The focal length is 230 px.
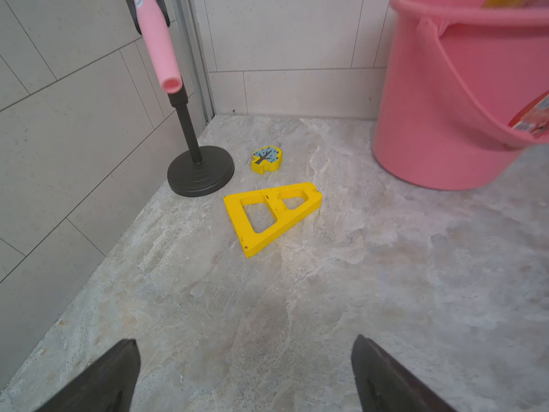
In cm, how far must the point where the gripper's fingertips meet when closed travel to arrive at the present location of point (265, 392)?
13.4

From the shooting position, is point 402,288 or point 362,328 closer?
point 362,328

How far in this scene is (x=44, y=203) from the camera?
237mm

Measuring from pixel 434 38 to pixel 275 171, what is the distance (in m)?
0.22

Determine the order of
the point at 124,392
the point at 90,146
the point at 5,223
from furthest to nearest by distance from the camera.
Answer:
the point at 90,146 > the point at 5,223 > the point at 124,392

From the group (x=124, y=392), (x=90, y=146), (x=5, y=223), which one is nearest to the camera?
(x=124, y=392)

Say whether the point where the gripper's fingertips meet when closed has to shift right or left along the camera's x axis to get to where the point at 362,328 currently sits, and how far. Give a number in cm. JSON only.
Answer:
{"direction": "right", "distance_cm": 9.2}

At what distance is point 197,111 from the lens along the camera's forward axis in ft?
1.58

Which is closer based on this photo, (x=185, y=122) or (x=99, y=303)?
(x=99, y=303)

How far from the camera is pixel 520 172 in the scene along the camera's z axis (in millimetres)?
353

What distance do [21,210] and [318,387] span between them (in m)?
0.34

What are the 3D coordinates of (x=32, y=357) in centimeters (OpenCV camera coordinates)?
(-25.3, 14.8, 20.4)

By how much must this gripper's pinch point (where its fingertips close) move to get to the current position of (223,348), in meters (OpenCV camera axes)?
(-0.037, 0.073, 0.119)

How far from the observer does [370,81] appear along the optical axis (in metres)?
0.46

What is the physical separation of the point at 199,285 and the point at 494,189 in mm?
389

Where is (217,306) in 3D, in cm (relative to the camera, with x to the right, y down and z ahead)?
(-6.2, 10.1, 23.7)

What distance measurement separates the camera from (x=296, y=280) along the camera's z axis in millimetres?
255

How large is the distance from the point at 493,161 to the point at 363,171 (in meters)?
0.14

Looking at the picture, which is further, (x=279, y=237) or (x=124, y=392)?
(x=279, y=237)

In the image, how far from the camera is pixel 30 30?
8.30 inches

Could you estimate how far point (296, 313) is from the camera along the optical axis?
0.23 metres

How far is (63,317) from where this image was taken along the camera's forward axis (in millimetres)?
232

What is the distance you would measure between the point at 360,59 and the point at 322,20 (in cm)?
9.1

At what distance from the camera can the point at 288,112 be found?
1.704ft

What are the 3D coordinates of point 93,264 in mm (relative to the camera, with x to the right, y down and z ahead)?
(-259, 78, 297)

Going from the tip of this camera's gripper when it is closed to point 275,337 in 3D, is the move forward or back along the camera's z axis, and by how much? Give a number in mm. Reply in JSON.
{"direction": "forward", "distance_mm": 125}

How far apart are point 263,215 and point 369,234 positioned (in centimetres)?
13.3
